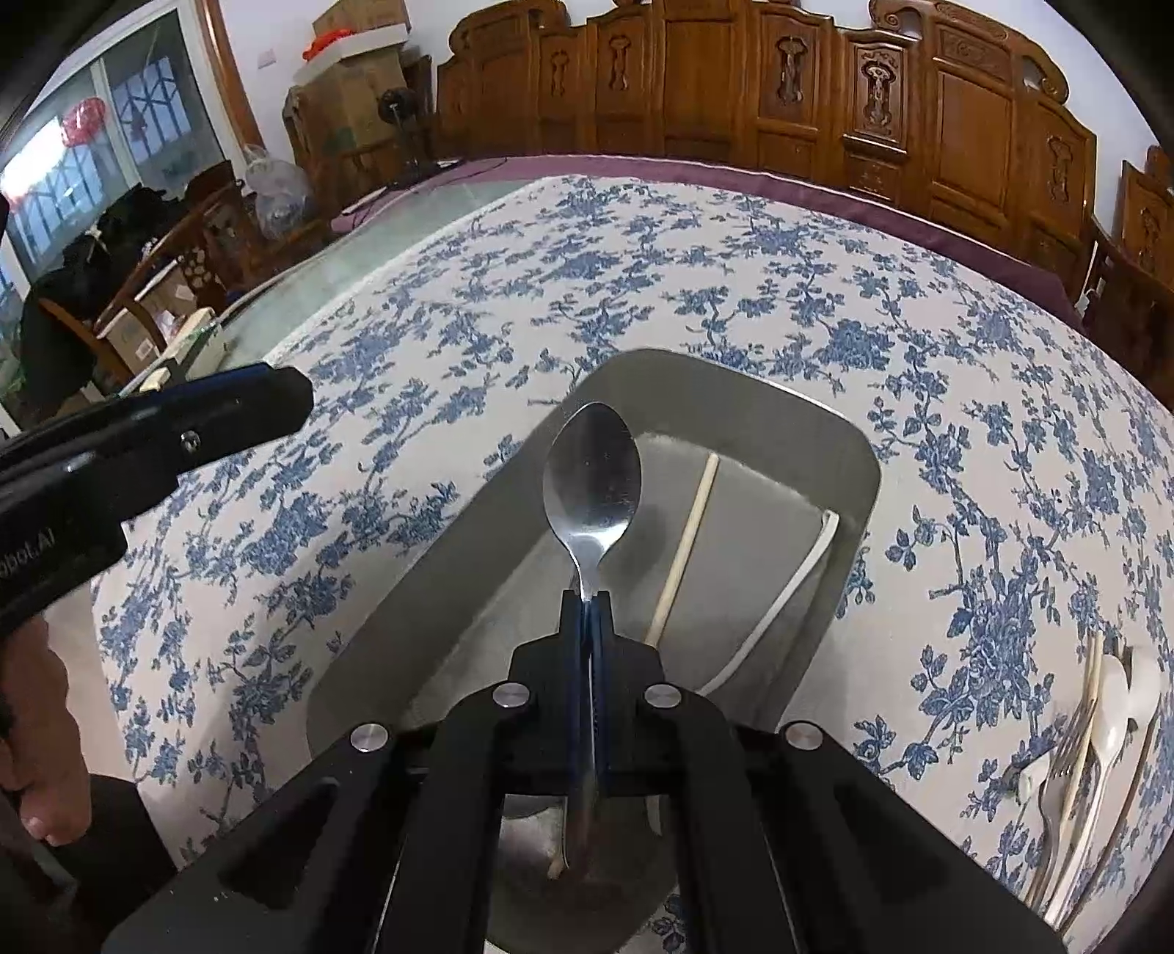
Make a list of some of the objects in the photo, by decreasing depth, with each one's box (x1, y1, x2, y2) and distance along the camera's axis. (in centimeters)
- clear plastic bag: [244, 145, 312, 239]; 108.1 cm
- gray metal tray: [307, 350, 880, 754]; 18.5 cm
- wooden chopstick: [644, 453, 721, 647]; 17.6 cm

